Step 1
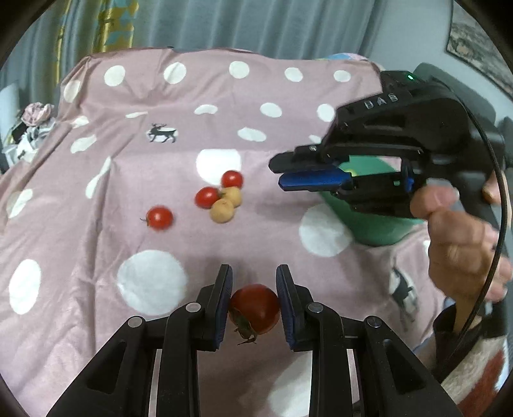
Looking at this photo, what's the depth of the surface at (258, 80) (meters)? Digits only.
0.515

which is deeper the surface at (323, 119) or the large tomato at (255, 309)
surface at (323, 119)

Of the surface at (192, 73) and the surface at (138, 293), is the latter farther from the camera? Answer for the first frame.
no

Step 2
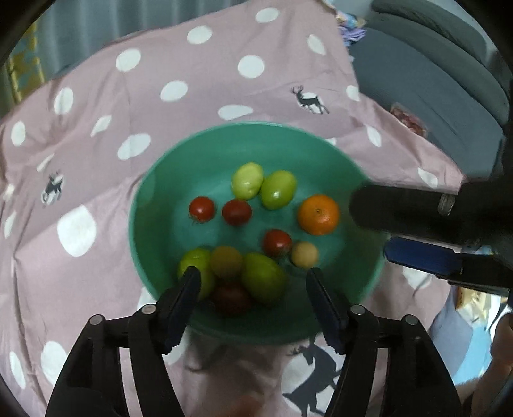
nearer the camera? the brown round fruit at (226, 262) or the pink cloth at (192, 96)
brown round fruit

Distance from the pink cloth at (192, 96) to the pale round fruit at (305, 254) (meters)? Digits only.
0.404

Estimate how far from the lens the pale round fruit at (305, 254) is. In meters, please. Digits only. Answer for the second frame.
0.169

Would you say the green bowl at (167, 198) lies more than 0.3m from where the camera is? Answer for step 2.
no

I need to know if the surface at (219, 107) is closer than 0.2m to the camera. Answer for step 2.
no

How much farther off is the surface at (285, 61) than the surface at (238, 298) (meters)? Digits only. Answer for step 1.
0.426

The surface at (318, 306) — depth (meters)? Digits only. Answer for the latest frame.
0.085

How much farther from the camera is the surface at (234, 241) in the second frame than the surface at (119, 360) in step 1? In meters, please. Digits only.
0.152

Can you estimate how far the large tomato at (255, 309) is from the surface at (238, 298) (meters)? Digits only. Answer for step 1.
0.011

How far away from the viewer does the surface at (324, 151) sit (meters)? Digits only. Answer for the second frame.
0.186

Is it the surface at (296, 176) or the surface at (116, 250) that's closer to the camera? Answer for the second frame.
surface at (116, 250)

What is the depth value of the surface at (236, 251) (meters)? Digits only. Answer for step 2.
0.153

